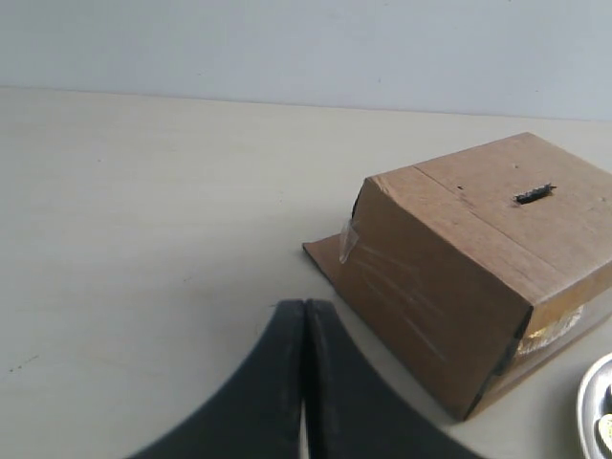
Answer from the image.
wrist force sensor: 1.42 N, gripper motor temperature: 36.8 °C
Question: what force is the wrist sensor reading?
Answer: 1.42 N

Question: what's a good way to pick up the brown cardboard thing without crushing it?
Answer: grip it gently by opposite sides

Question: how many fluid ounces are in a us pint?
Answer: 16 fluid ounces

Question: what is the distance from camera to the point at (282, 20) minus the distance to the point at (469, 264)
I need it in millimeters.
Answer: 342 mm

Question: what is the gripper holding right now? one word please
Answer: nothing

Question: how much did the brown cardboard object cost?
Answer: can't tell from a photo

